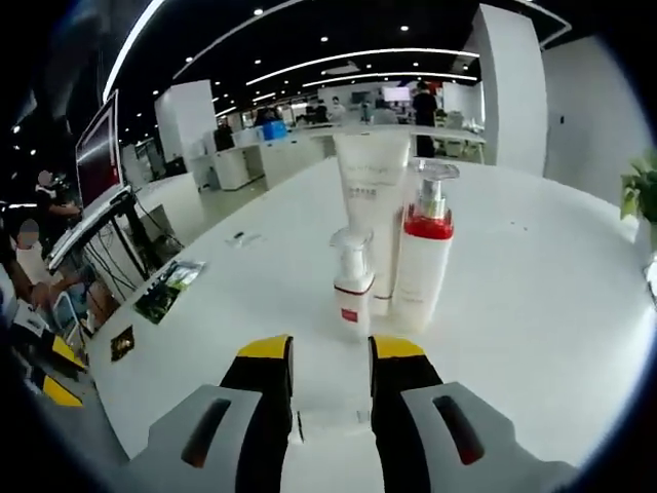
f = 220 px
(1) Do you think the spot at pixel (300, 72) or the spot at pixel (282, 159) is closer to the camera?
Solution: It looks like the spot at pixel (282, 159) is nearer.
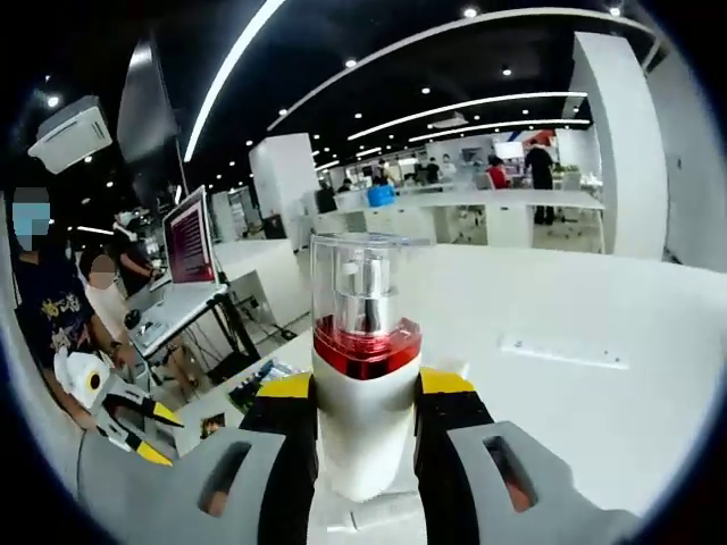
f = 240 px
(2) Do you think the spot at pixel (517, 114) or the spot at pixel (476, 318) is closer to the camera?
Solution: It looks like the spot at pixel (476, 318) is nearer.
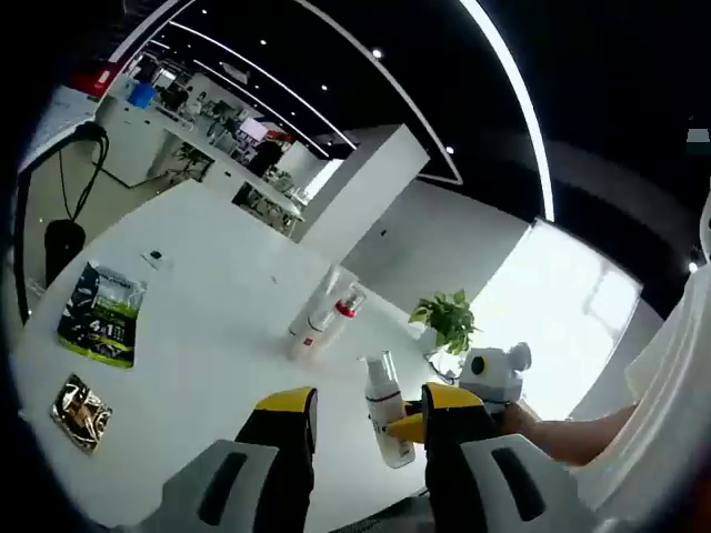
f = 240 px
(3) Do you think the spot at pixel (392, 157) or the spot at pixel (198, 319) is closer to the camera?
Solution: It looks like the spot at pixel (198, 319) is nearer.
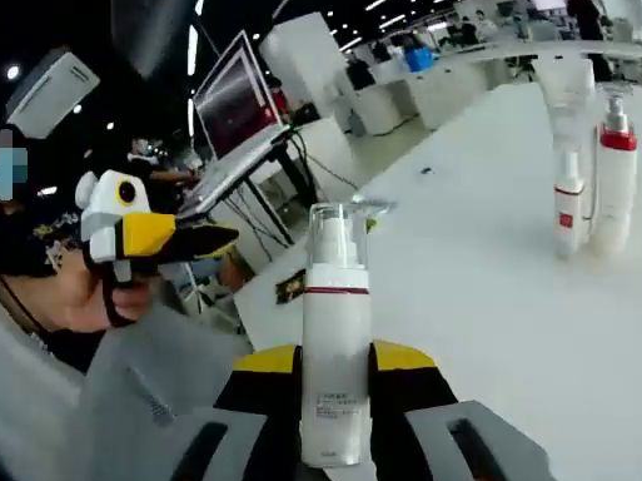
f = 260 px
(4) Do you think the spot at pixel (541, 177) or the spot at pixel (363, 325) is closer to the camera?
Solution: It looks like the spot at pixel (363, 325) is nearer.
